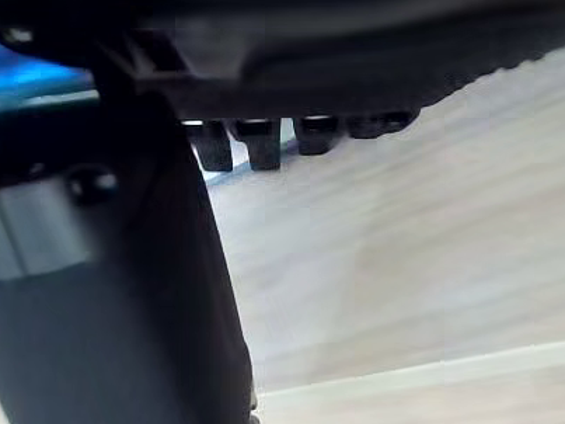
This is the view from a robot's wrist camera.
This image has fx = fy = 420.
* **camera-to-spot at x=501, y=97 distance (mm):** 173
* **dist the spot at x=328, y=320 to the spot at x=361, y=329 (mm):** 13
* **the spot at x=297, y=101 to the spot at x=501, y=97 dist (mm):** 140
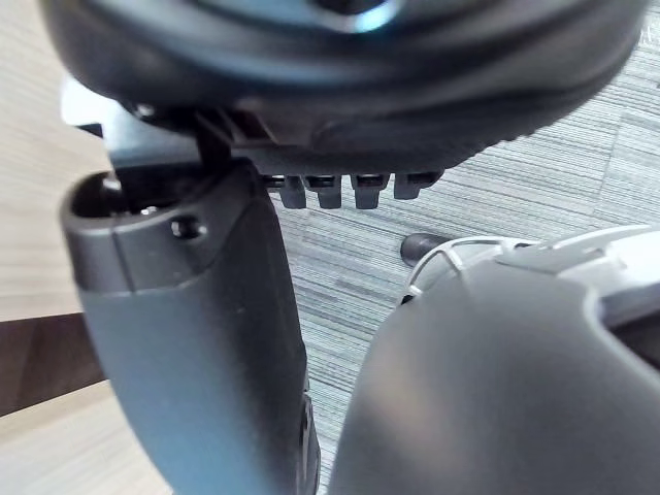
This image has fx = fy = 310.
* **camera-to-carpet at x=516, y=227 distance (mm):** 545
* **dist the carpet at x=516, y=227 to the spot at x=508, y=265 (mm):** 444
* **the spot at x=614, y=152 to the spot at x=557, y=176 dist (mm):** 100
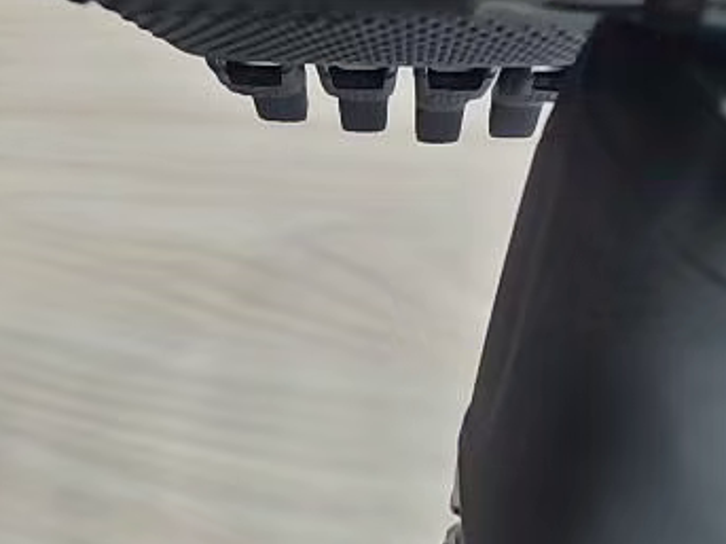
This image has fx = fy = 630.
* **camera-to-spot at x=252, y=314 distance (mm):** 443
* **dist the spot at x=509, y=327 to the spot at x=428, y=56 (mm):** 36
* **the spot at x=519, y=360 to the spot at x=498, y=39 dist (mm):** 34
